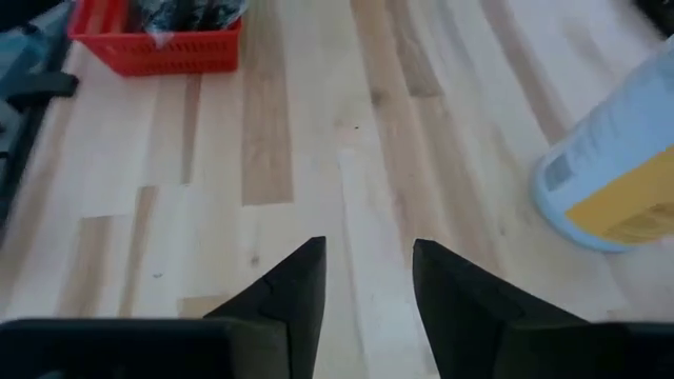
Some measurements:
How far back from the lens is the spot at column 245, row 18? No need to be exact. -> 41 centimeters
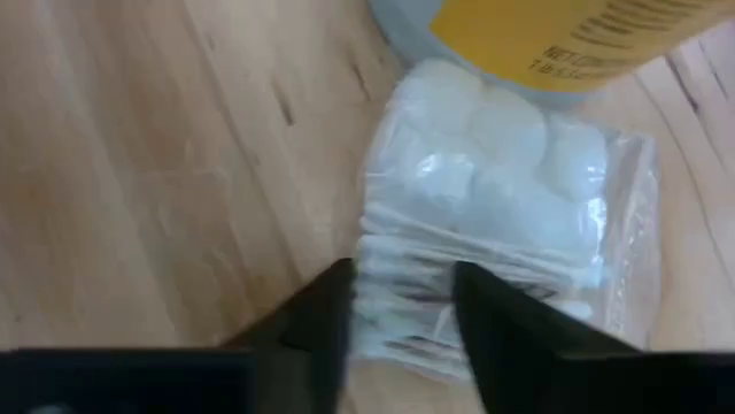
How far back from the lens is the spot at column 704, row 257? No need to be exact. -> 15 centimeters
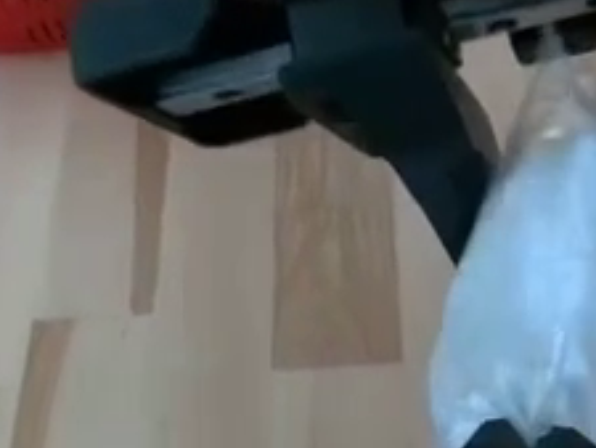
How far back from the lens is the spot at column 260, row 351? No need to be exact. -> 31 centimeters
